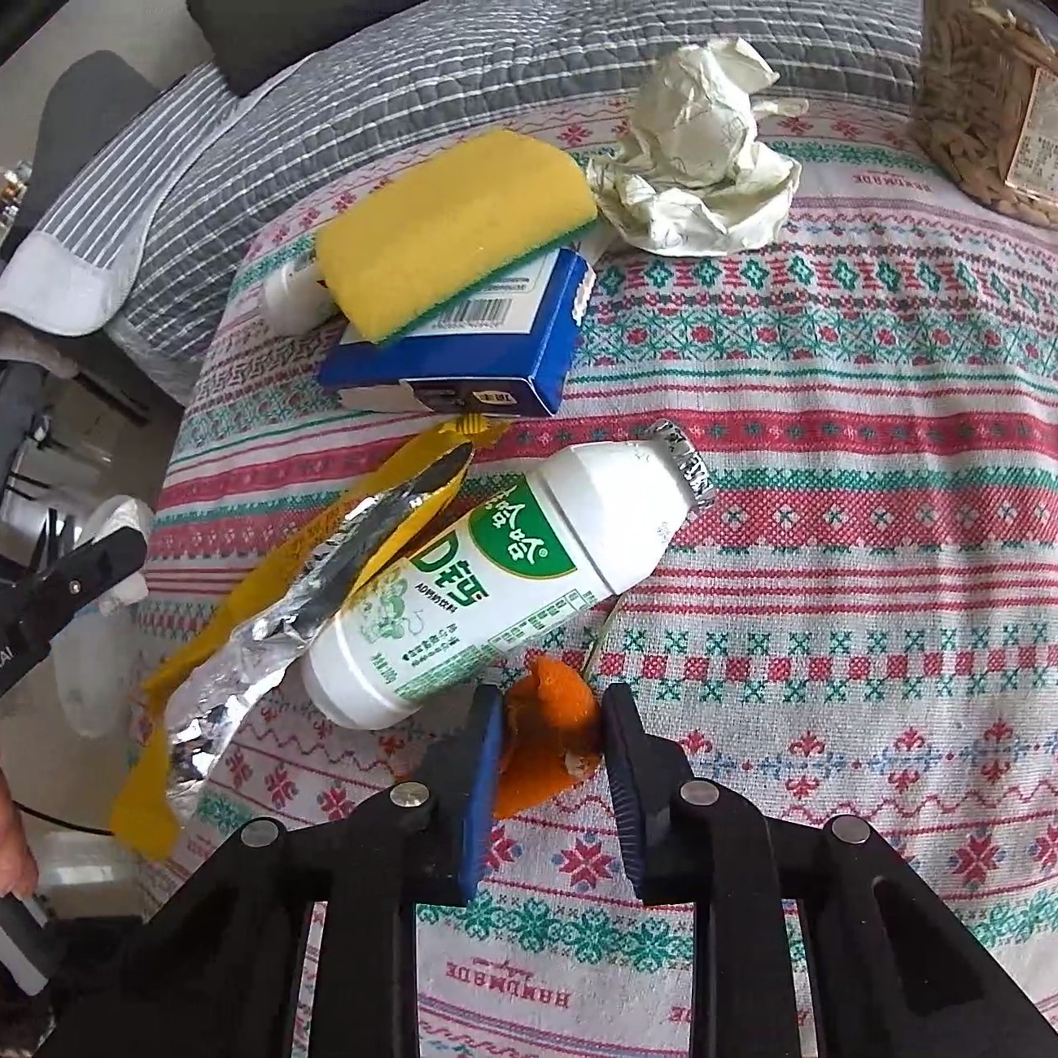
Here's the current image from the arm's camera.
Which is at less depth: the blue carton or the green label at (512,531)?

Of the green label at (512,531) and the blue carton, the one nearer the lens is the green label.

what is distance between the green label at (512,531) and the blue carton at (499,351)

The real-world distance between the green label at (512,531) and the blue carton at (499,351) is approximately 6 cm.

